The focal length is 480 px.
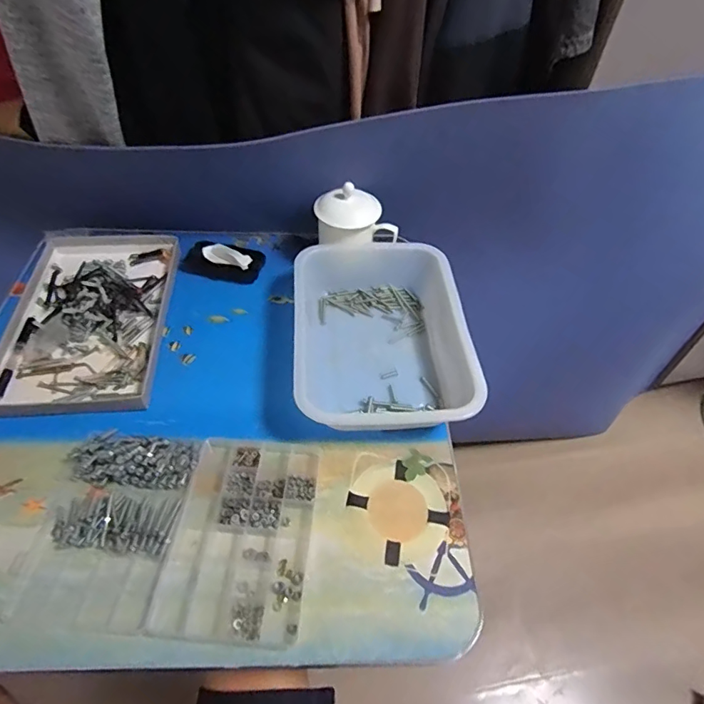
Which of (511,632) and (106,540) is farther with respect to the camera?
(511,632)

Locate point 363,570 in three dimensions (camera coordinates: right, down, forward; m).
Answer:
(0.011, 0.209, 0.463)

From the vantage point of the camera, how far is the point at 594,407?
1.129 m

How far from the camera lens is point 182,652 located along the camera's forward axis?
415 millimetres

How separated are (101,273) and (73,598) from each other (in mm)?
423

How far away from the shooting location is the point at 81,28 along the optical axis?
0.478m

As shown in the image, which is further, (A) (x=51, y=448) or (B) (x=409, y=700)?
(B) (x=409, y=700)

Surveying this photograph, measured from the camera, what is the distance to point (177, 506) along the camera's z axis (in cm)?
48.7

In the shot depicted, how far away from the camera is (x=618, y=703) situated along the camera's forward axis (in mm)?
829

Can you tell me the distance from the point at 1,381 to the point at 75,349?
0.084 metres

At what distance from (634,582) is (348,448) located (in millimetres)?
758

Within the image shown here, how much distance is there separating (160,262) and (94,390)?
0.227 metres

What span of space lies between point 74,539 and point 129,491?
0.063 meters

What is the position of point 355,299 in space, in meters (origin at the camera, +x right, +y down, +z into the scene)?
(0.005, -0.076, 0.679)

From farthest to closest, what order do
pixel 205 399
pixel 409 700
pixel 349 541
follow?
pixel 409 700 → pixel 205 399 → pixel 349 541

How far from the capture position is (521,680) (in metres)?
0.841

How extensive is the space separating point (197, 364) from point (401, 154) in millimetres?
391

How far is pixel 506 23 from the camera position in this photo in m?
0.561

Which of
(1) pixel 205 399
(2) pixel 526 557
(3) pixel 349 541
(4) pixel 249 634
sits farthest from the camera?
(2) pixel 526 557

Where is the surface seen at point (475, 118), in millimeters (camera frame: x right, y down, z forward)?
(161, -306, 623)

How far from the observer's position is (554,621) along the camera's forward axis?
0.894 m

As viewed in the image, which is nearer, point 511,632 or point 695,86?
point 695,86

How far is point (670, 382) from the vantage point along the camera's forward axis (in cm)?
123.2
